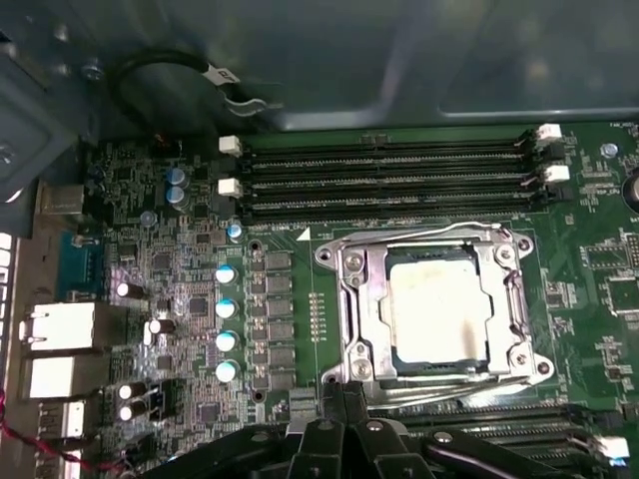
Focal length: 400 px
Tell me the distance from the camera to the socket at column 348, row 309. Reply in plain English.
The socket at column 348, row 309 appears at a camera distance of 17.7 centimeters.
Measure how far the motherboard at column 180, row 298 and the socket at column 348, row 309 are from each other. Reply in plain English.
The motherboard at column 180, row 298 and the socket at column 348, row 309 are 7.7 centimeters apart.
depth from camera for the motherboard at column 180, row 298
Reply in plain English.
In camera coordinates, the motherboard at column 180, row 298 has a depth of 18.0 centimeters.
